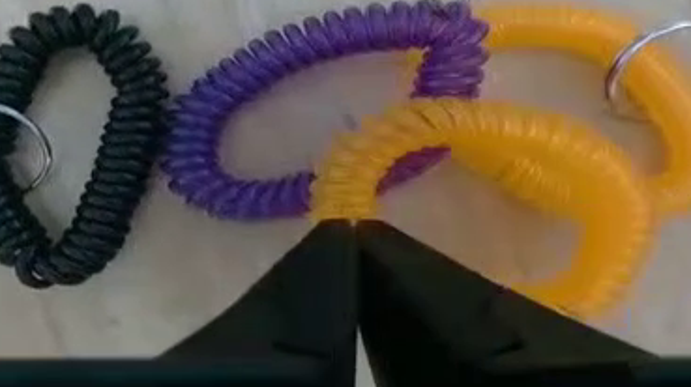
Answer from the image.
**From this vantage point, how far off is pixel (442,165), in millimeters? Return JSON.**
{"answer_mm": 125}

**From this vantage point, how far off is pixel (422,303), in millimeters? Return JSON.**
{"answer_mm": 72}

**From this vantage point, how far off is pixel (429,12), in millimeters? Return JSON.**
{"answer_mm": 114}

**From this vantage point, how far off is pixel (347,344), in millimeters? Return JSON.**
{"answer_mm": 63}

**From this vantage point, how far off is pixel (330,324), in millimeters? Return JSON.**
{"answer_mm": 65}

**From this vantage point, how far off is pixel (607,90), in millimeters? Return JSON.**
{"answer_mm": 130}

